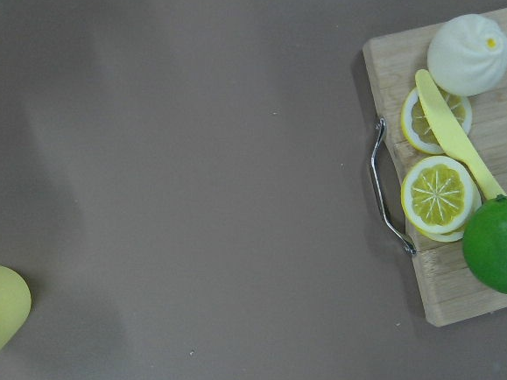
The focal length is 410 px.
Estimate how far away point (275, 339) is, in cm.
33.5
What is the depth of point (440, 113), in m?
0.32
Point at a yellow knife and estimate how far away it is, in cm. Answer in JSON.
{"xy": [451, 136], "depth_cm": 31.5}
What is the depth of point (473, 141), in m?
0.33
